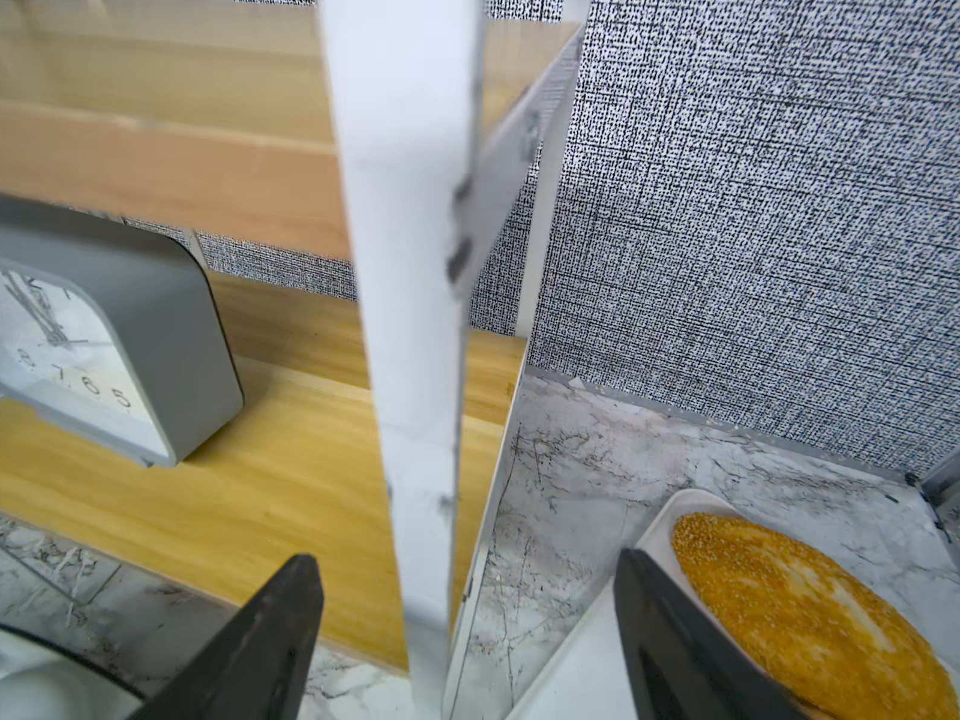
**If the robot kept only the left half of the image, would the bread at [815, 628] still be visible?**
No

**To decrease the gap between the small white square clock at [68, 353] and the bread at [815, 628] by moving only the small white square clock at [68, 353], do I sweep it left or right in the image?**
Right

**Switching this landscape shot to portrait by rotating it 90 degrees to the left, is the white post at [404, 51] above or below the small white square clock at [68, 353]?**
Above

**After exchanging the positions of the white post at [404, 51] and the bread at [815, 628], would the camera see the bread at [815, 628] as the more distant of the two?**
No

**Starting a slow upward pan at the bottom of the picture, which would a viewer see before the other: the small white square clock at [68, 353] or the white post at [404, 51]?**
The small white square clock

